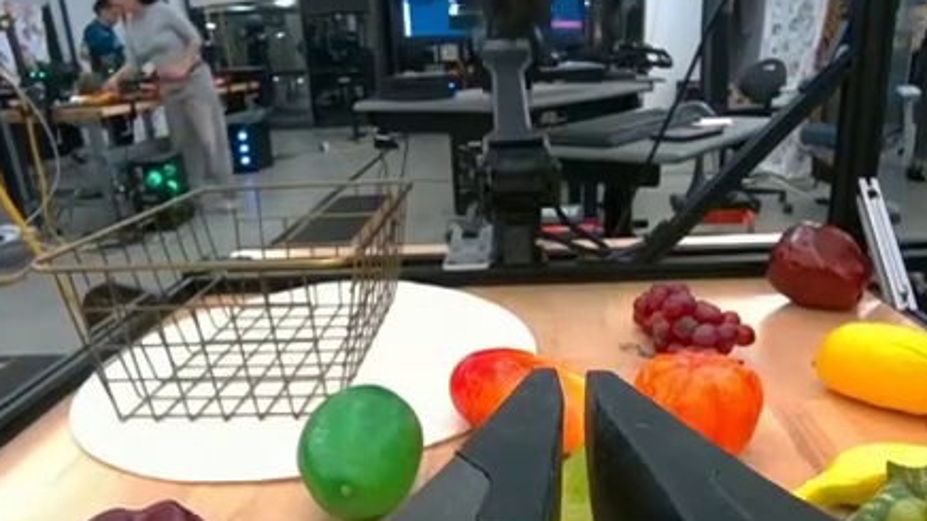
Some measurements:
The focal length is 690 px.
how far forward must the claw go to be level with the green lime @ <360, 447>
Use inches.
8.2

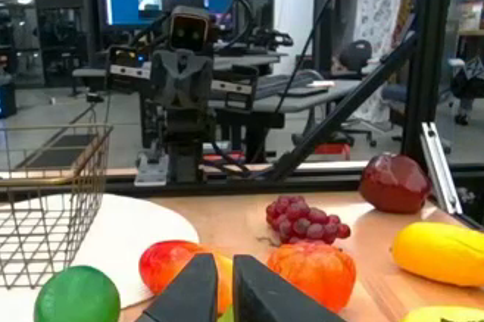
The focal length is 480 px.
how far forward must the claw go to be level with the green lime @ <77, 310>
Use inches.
8.2

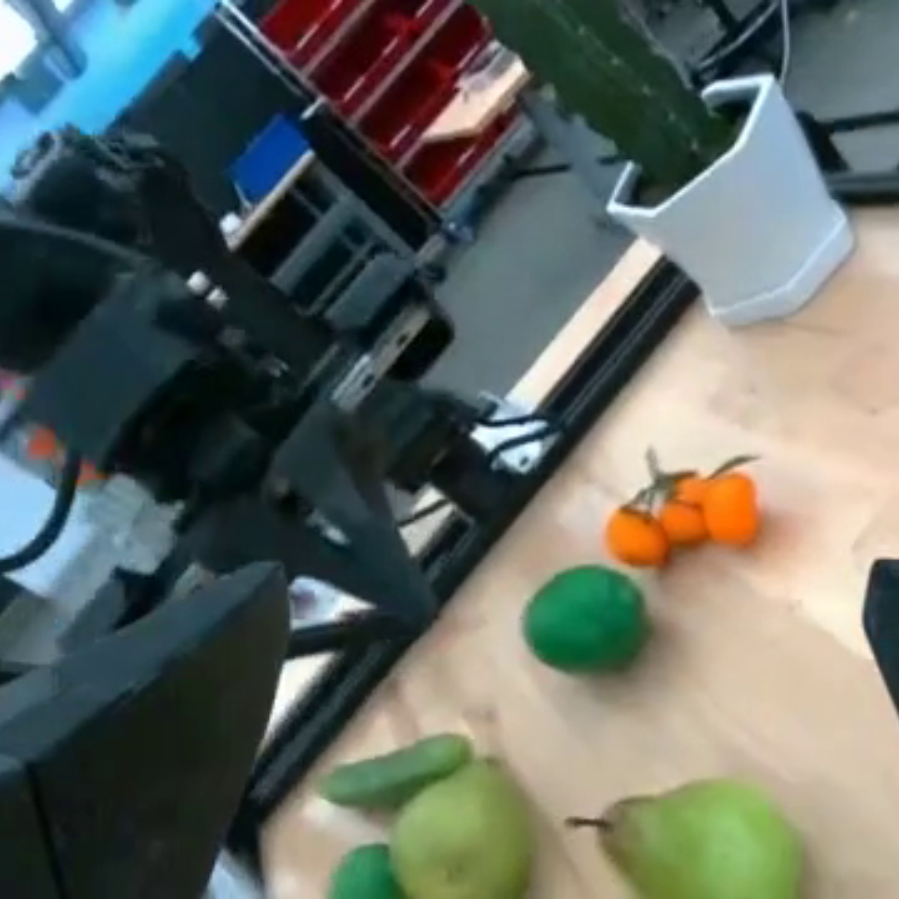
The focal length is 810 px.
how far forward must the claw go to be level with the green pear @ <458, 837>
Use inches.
9.6

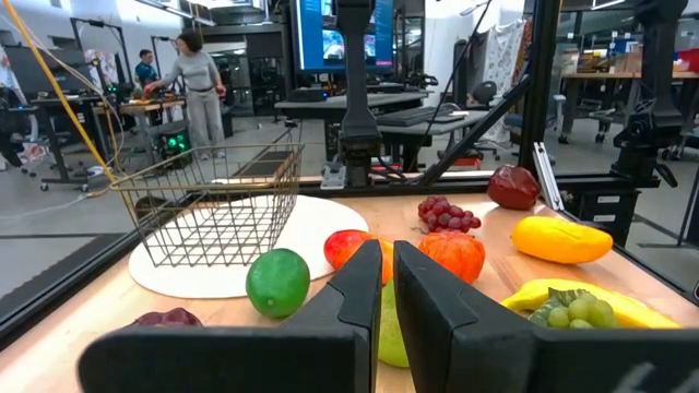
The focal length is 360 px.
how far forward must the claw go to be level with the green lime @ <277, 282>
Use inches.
8.2

